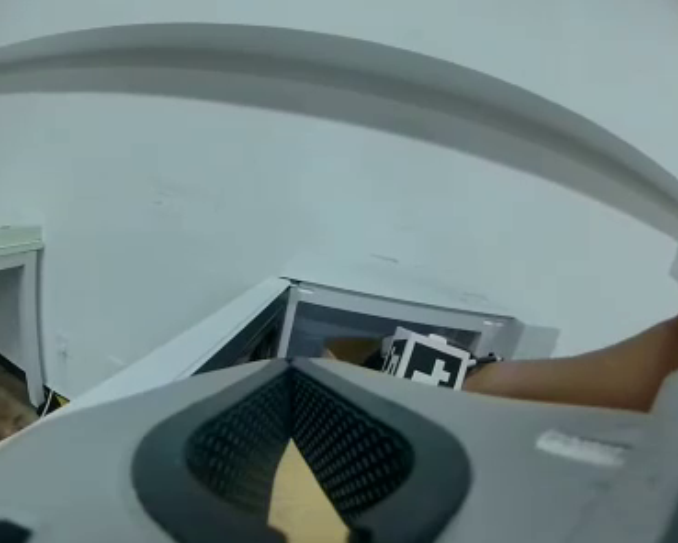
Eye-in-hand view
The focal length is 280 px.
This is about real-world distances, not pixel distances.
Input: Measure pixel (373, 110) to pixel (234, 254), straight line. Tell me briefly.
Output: Roughly 55.3 cm.
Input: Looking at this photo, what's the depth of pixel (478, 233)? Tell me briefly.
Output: Estimated at 77.0 cm.
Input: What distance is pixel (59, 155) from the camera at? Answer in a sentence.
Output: Its depth is about 60.4 cm.
